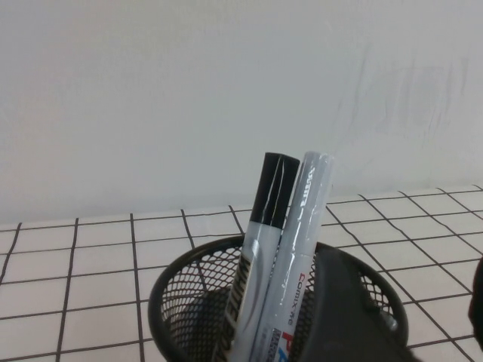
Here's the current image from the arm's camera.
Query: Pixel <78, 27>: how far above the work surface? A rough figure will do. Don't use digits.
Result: Seventeen centimetres
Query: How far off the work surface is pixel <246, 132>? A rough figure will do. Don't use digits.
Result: Eight centimetres
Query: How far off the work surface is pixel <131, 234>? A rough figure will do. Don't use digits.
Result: Zero centimetres
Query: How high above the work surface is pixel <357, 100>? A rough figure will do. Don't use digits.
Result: Ten centimetres
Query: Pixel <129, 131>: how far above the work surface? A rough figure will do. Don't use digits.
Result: Eight centimetres
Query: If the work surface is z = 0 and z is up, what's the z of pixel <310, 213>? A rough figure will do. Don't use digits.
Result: Twelve centimetres
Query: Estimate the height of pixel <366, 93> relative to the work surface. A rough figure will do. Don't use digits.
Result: Eleven centimetres
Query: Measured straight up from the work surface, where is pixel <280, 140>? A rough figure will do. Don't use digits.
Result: Seven centimetres
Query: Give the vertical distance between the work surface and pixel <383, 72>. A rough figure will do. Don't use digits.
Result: Thirteen centimetres
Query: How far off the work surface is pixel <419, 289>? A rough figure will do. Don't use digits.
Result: Zero centimetres
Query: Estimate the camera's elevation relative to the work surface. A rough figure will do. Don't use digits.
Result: Twenty-one centimetres
